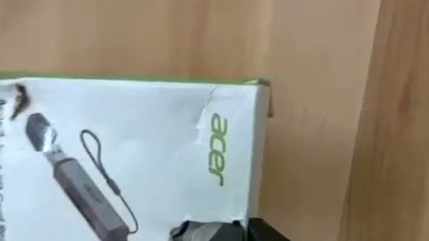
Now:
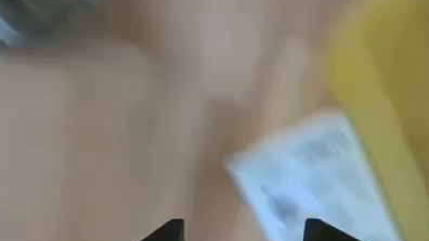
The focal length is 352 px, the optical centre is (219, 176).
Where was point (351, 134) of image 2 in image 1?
out of view
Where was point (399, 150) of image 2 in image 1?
out of view
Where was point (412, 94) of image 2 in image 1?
out of view
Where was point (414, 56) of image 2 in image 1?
out of view
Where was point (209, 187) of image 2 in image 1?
[384, 23]
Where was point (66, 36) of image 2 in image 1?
out of view
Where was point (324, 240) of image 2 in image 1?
on the gripper
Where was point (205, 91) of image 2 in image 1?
out of view
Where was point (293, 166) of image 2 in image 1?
out of view
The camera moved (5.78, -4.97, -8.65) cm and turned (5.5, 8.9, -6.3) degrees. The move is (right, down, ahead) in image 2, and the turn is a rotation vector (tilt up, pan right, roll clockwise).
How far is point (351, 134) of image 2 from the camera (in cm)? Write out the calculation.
In image 1: out of view, so can't triangulate
Depth ≈ 24.1 cm
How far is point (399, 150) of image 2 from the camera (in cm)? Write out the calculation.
In image 1: out of view, so can't triangulate
Depth ≈ 21.0 cm
